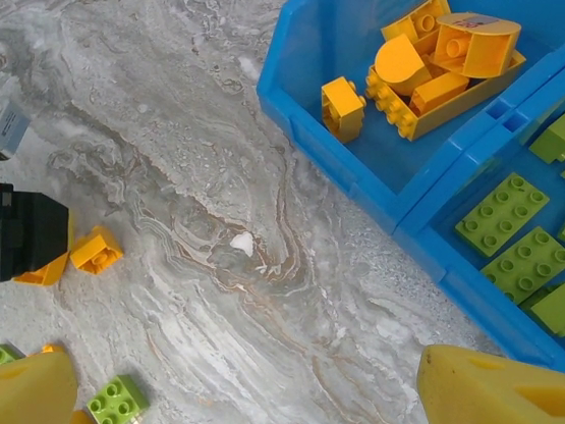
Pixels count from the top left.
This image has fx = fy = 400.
Question: Splitting the picture with one vertical line so the long green brick near x=535, y=259 and the orange lego near x=96, y=251 land on different sides, which side gets the orange lego near x=96, y=251: right or left?
Answer: left

Question: If the long green brick near x=535, y=259 were in the middle of the frame, which direction, right or left, would the camera turn to put the orange lego near x=96, y=251 there instead?
Answer: left

